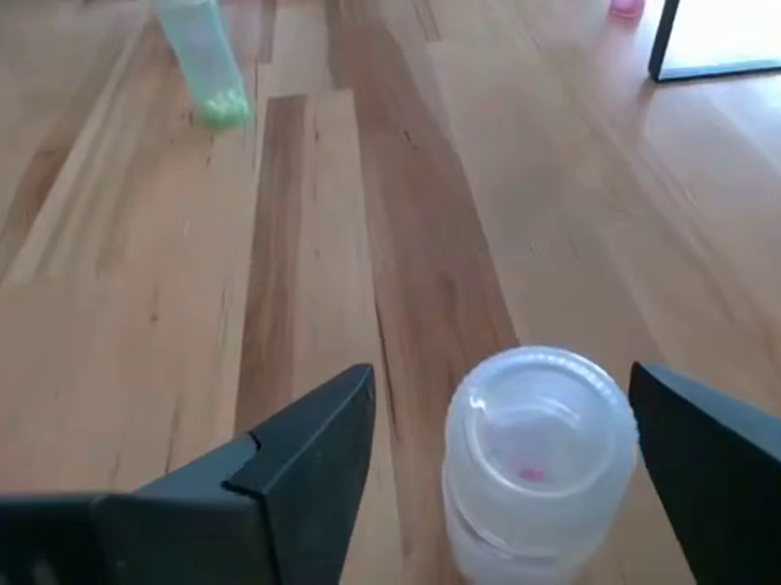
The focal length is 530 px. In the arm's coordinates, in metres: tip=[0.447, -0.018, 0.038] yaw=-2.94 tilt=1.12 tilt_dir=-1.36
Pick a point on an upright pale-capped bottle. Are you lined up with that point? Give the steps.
Upright pale-capped bottle: pixel (541, 439)
Going straight down, the gripper lands at: (514, 383)
Offset right in the picture ≈ 0.003 m
Offset up in the picture ≈ -0.017 m
Picture right, in the arm's axes = (cos(yaw), sin(yaw)) = (cos(-2.94), sin(-2.94)) = (-0.980, -0.200)
Picture up, in the arm's axes = (-sin(yaw), cos(yaw)) = (0.200, -0.980)
Move = offset right · picture right + offset up · picture up = 0.003 · (-0.980, -0.200) + (-0.017) · (0.200, -0.980) = (-0.006, 0.016) m
Goal = tip + move = (0.447, -0.018) + (-0.006, 0.016) = (0.441, -0.002) m
Length of the move = √((-0.006)² + 0.016²) = 0.017 m
Lined up (within 0.02 m)? 0.017 < 0.02, so yes
